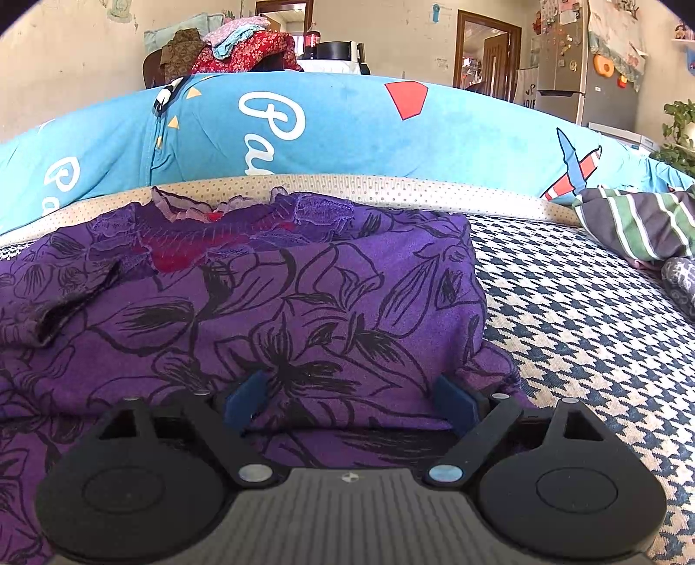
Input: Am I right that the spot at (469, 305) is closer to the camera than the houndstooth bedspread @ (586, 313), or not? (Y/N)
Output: Y.
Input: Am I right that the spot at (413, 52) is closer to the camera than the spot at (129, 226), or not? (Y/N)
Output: N.
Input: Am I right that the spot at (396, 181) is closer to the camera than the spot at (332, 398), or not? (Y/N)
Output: N.
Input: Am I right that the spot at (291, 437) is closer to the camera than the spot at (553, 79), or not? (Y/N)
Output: Y.
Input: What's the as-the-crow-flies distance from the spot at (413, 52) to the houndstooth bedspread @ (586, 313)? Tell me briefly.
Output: About 160.1in, straight-line.
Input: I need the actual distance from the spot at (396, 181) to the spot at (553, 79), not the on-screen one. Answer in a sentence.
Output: They're about 93.0in apart.
